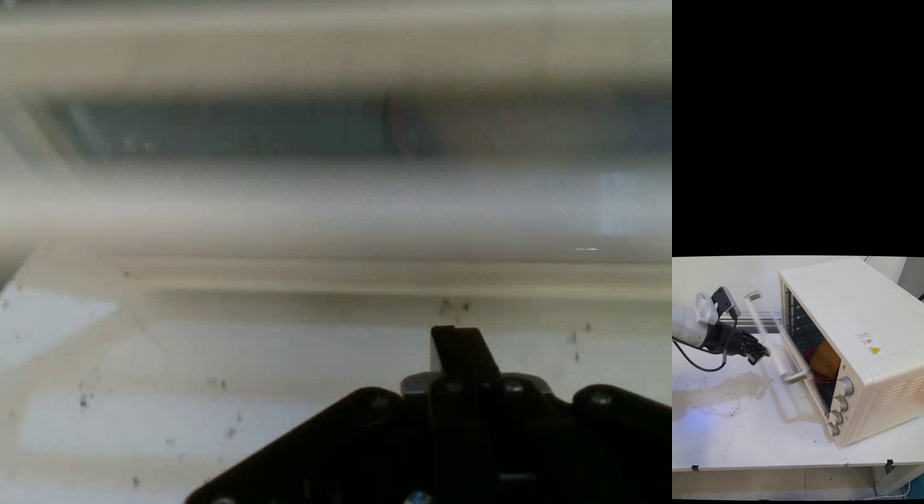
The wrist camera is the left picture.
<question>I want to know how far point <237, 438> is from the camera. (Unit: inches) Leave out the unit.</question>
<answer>14.8</answer>
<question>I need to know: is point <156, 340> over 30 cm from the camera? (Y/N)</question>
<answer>Y</answer>
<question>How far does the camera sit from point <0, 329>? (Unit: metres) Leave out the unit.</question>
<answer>0.436</answer>
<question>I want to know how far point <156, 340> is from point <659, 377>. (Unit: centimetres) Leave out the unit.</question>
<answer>29.1</answer>
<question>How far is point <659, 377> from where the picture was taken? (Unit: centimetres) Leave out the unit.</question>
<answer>36.8</answer>
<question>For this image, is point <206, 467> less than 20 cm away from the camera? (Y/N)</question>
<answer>N</answer>
